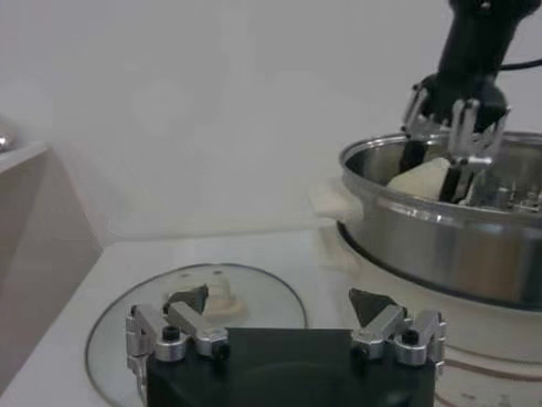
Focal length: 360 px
how far away is the surface at 77,311 from the camera in this shot
[A] 120.9 centimeters
[B] 184.7 centimeters
[C] 51.9 centimeters
[D] 79.2 centimeters
[C]
Tell me if the surface at 55,358 is beyond 90 centimeters from the camera.
[A] No
[B] Yes
[A]
what is distance of the surface at 310,114 to the camera
[A] 270.0 centimeters
[B] 167.4 centimeters
[C] 103.8 centimeters
[D] 64.3 centimeters
[D]
depth from camera for the surface at 533,176
[A] 77.5 centimeters
[B] 44.6 centimeters
[B]
Which of the surface at 212,98 or the surface at 74,313 is the shorter distance from the camera?
[A] the surface at 212,98
[B] the surface at 74,313
[B]
What's the range from the camera to the surface at 487,21?
[A] 28.3 centimeters
[B] 65.1 centimeters
[C] 42.9 centimeters
[D] 98.8 centimeters
[A]
